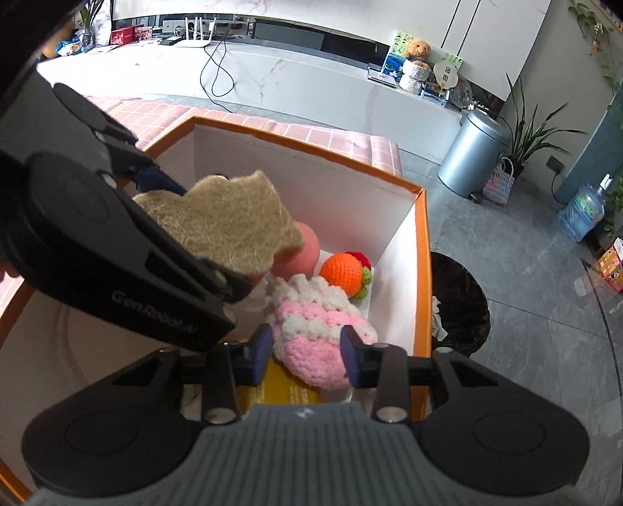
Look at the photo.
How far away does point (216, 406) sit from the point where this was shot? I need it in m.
0.065
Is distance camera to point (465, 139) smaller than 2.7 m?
yes
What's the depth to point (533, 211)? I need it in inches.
57.6
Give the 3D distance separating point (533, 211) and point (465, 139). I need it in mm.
845
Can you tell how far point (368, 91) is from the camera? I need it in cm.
121.1
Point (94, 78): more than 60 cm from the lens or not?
yes
